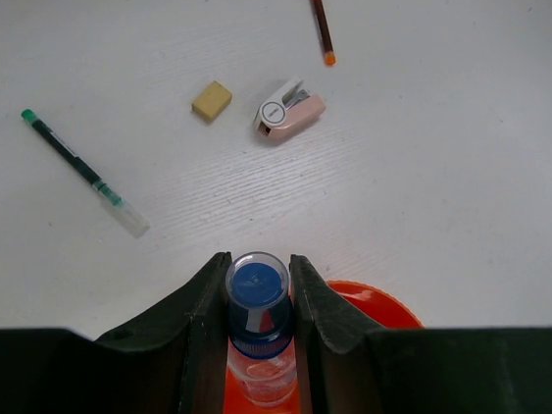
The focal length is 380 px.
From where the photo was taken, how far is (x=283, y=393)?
0.535 ft

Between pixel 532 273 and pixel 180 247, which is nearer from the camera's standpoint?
pixel 180 247

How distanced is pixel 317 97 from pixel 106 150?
0.195m

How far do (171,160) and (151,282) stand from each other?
10.7cm

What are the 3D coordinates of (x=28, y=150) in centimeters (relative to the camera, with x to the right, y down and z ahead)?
(-20.6, -4.7, 32.0)

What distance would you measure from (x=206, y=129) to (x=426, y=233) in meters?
0.235

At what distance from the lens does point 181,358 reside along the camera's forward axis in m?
0.066

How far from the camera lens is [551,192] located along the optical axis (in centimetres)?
42.0

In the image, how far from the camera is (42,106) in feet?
1.089

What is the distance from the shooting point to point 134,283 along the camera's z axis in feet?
1.017

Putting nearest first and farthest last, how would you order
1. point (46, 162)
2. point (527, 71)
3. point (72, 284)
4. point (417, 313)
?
point (72, 284) → point (46, 162) → point (417, 313) → point (527, 71)

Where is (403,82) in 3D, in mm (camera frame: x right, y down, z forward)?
(138, -134, 416)

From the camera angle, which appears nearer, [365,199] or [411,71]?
[365,199]

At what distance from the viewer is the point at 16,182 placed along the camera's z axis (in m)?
0.311

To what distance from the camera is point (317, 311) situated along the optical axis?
0.288ft

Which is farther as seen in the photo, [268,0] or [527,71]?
[527,71]

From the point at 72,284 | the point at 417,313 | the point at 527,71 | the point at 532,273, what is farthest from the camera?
the point at 527,71

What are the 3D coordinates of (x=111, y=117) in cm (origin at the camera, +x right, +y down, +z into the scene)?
(-14.6, -7.9, 34.1)

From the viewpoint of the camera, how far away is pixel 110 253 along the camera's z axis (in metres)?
0.312

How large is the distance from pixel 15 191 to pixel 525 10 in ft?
1.976

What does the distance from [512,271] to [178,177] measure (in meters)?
0.341

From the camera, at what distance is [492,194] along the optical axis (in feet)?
1.321

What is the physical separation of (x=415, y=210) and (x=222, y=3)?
0.937 ft
